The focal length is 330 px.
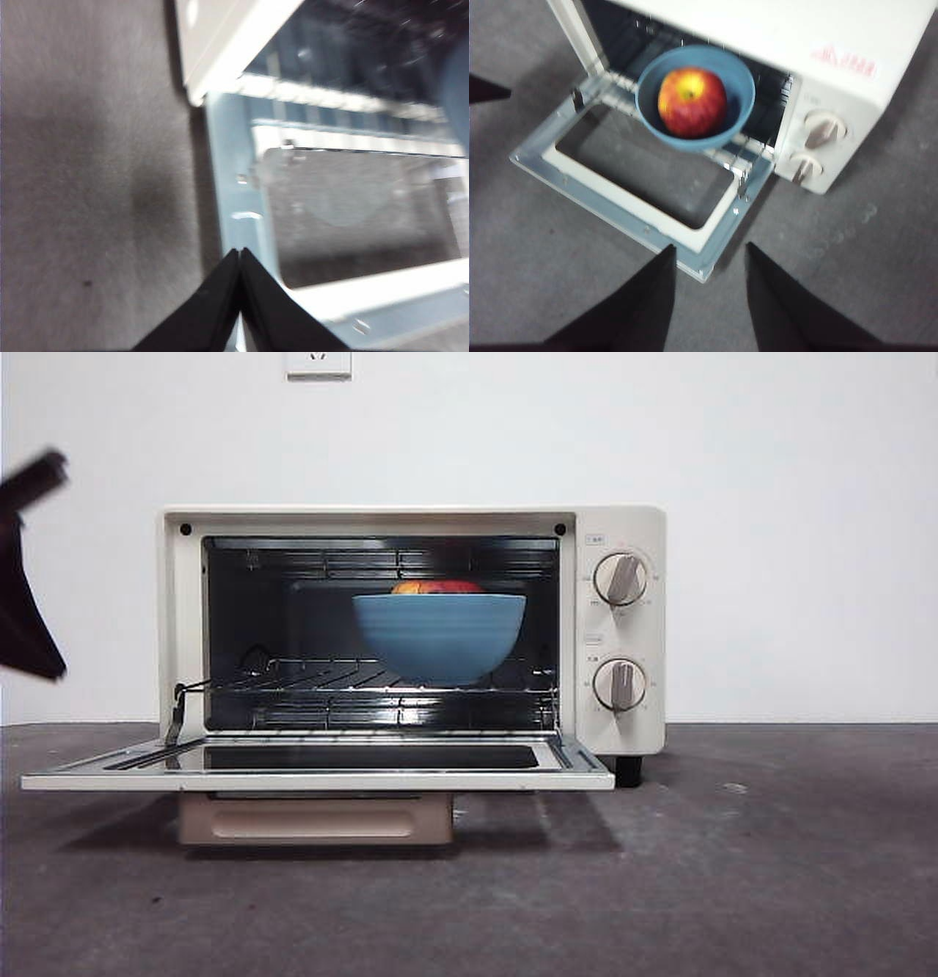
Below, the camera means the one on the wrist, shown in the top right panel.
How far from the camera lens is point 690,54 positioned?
1.150 feet

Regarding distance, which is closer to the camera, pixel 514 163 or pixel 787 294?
pixel 787 294

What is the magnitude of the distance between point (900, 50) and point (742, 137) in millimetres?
177

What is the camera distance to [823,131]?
271mm

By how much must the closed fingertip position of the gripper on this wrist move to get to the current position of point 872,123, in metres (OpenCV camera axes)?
(0.124, -0.070, 0.130)

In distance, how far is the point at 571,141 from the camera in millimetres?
467

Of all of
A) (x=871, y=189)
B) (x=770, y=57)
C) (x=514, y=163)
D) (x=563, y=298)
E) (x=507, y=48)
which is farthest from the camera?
(x=507, y=48)

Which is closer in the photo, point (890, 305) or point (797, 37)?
point (797, 37)

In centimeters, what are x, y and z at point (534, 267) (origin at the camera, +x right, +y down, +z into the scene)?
(-20.7, 10.9, 39.4)

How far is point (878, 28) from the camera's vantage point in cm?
26.3

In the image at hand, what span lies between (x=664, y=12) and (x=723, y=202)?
22.5 cm

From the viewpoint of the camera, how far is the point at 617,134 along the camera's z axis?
470 mm

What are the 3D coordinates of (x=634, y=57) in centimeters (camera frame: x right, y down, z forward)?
(-10.3, -16.4, 46.1)

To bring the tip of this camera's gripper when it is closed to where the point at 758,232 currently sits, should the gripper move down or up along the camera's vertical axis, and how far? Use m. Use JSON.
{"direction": "down", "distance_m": 0.040}

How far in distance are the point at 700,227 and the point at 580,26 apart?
27.2 cm

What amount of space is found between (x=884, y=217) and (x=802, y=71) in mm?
249

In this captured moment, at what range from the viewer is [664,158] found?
0.45 metres

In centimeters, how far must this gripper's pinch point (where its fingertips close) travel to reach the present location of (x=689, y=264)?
24.4

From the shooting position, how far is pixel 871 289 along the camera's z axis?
36.9 centimetres

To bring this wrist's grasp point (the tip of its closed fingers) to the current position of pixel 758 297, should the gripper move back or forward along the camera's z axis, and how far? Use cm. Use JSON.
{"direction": "back", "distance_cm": 2.4}

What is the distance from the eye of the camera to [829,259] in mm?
385

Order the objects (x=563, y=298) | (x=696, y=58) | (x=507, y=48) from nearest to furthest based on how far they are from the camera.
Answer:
(x=696, y=58)
(x=563, y=298)
(x=507, y=48)

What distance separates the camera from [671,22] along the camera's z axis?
0.28 meters

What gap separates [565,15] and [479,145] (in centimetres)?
23.7

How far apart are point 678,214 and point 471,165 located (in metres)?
0.30

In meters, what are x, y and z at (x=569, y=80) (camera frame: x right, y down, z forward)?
(-0.217, -0.146, 0.516)

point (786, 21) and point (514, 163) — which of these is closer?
point (786, 21)
